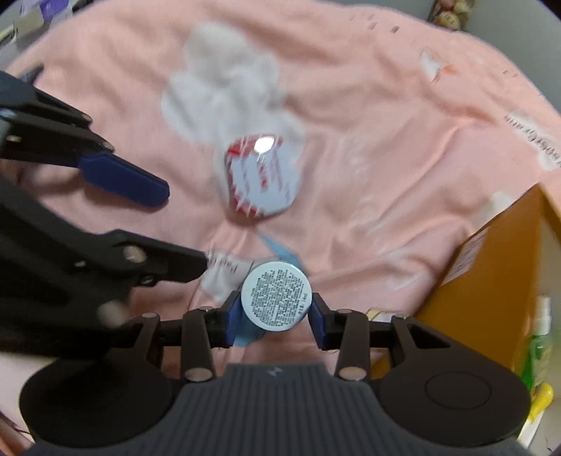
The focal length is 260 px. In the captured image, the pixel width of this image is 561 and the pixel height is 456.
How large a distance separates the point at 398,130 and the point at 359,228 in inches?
4.48

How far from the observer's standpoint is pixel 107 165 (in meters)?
0.110

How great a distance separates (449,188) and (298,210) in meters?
0.146

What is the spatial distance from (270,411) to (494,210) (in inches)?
10.94

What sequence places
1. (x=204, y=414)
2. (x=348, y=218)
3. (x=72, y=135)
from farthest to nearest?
(x=348, y=218) → (x=72, y=135) → (x=204, y=414)

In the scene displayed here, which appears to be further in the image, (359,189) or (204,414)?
(359,189)

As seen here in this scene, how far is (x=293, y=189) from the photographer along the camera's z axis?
0.199m

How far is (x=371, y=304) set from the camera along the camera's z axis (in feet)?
0.578

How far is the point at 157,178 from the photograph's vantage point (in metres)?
0.140

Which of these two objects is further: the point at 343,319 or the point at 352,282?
the point at 352,282

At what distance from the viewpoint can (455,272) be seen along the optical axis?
174 millimetres

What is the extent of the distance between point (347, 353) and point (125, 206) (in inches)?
5.59

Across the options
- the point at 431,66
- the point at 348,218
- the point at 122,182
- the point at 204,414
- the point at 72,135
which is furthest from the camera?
the point at 431,66

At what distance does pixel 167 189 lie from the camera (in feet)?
0.483

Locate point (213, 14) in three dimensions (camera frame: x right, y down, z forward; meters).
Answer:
(-0.052, -0.178, 0.151)

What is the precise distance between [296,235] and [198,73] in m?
0.147

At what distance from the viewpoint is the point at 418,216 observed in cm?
20.6

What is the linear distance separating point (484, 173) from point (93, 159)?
1.085ft

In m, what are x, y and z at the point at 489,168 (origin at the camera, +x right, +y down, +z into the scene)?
(0.234, -0.075, 0.214)

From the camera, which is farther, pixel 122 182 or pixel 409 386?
pixel 122 182

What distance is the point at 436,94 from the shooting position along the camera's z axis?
25.7 cm

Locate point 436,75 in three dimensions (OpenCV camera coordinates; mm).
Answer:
(244, -248, 294)

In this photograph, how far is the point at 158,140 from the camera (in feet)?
0.487
